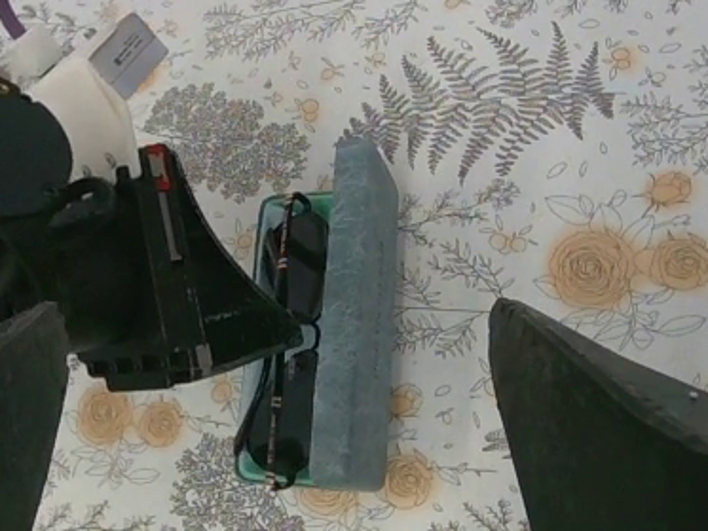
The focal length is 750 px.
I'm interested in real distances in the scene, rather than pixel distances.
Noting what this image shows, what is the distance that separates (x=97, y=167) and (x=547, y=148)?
243 mm

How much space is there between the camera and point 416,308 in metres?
0.41

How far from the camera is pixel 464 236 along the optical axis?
1.354 feet

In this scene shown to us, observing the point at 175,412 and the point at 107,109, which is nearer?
the point at 107,109

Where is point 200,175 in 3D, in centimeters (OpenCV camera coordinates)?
(-10.1, -5.9, 47.7)

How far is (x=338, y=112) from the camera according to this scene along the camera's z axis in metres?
0.46

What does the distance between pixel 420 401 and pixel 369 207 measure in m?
0.11

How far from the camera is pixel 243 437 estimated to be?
392 mm

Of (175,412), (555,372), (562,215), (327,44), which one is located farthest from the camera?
(327,44)

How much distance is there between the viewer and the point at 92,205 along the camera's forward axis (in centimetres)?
28.5

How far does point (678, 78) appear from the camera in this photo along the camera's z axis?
405 mm

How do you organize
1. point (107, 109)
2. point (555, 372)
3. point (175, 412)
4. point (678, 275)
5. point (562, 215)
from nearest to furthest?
point (555, 372), point (107, 109), point (678, 275), point (562, 215), point (175, 412)

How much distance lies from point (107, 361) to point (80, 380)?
6.13 inches

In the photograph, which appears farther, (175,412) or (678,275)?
(175,412)

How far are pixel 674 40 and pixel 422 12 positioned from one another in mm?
146

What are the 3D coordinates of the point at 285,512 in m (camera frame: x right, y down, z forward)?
(-0.037, 0.130, 0.395)

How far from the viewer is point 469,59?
0.44 meters

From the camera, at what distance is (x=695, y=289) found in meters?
0.37

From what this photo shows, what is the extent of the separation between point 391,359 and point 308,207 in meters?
0.10

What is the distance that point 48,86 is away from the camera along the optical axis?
0.28m

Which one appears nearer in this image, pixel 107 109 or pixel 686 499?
pixel 686 499

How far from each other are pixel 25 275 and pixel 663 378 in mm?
185

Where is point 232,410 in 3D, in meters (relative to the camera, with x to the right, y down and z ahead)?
(-0.069, 0.082, 0.420)
